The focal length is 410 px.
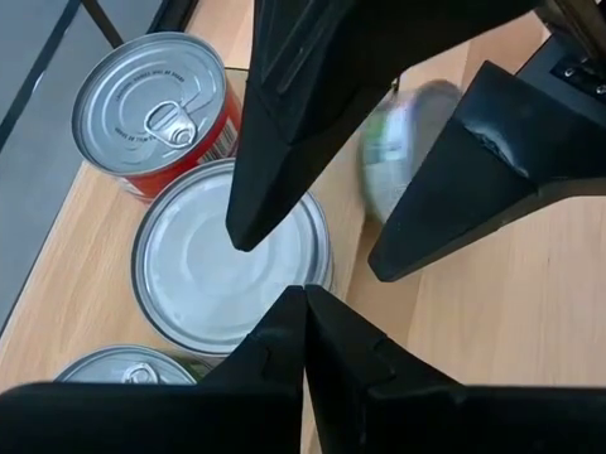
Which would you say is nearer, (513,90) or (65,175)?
(513,90)

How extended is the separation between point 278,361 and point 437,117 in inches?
7.58

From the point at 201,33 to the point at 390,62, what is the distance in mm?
337

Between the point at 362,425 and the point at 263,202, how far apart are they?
4.9 cm

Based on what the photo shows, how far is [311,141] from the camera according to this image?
8.0 centimetres

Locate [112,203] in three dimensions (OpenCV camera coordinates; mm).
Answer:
(-124, -15, 256)

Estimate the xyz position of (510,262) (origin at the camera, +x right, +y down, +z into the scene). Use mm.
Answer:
(124, 22, 255)

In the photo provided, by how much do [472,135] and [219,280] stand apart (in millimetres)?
103

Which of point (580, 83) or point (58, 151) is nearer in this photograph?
point (580, 83)

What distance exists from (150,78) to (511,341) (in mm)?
246

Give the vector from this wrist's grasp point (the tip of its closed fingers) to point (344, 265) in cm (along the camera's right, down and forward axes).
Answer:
(2.0, 0.0, 11.0)

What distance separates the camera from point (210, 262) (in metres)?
0.163

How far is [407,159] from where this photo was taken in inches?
8.50

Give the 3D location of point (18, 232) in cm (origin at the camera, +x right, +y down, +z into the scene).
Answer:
(-101.7, 2.0, 136.9)

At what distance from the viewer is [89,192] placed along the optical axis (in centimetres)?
26.1

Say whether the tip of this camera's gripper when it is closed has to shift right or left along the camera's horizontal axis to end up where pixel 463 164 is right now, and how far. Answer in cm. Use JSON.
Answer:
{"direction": "right", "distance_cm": 4.8}

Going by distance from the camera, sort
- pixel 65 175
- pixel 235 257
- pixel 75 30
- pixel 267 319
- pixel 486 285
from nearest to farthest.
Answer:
pixel 267 319 → pixel 235 257 → pixel 486 285 → pixel 65 175 → pixel 75 30

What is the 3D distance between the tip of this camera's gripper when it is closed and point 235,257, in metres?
0.060

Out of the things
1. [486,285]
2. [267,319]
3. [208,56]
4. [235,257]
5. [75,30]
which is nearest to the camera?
[267,319]

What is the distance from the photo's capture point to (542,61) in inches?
4.90

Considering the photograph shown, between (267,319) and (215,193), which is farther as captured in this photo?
(215,193)

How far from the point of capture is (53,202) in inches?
54.95

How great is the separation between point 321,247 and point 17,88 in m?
1.984

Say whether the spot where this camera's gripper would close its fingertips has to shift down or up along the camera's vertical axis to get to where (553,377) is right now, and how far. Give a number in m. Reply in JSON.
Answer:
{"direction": "down", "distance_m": 0.062}

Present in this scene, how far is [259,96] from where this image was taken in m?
0.088

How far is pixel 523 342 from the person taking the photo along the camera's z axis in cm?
23.8

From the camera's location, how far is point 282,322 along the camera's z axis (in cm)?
8.0
